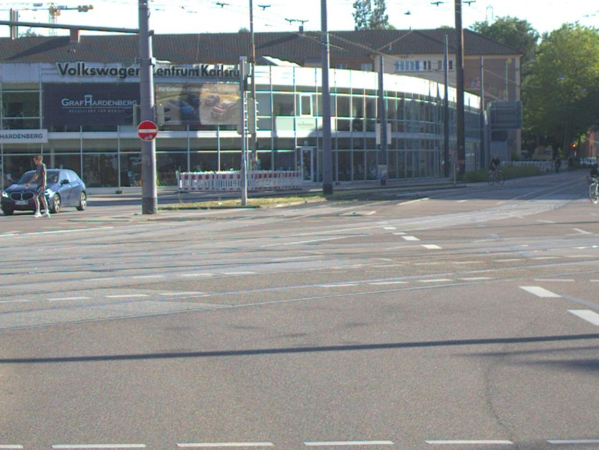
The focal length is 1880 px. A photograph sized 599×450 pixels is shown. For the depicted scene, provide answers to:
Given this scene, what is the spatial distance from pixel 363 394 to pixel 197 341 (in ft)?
12.0

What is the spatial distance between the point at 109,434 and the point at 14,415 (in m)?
0.96

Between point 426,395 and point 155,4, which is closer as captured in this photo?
point 426,395

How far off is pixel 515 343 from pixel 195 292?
627 cm

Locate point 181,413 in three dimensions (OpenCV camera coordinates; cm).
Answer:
(-75, 118, 1196)

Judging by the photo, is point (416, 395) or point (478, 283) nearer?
point (416, 395)

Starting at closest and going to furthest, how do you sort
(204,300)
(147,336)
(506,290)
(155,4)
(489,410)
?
(489,410)
(147,336)
(204,300)
(506,290)
(155,4)

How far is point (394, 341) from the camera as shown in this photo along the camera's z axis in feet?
54.8

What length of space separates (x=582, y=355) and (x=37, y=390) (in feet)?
16.7

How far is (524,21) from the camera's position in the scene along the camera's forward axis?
56.1m

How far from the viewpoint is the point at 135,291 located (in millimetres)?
22508

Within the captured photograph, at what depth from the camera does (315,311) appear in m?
19.4

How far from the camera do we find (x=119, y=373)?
46.3 feet

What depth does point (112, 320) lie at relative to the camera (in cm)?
1851

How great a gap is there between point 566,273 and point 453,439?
1425cm

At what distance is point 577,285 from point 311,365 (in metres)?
8.91

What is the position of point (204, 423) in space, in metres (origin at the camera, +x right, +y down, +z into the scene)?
(-0.59, 1.22, 11.67)

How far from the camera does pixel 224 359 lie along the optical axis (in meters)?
15.3

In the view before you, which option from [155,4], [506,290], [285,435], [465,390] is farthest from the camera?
[155,4]

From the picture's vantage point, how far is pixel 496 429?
11.5 meters

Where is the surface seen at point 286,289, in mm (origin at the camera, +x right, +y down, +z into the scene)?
(-150, 768, 22599)

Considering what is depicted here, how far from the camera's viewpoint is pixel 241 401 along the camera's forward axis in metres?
12.6

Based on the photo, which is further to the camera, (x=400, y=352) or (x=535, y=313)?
(x=535, y=313)
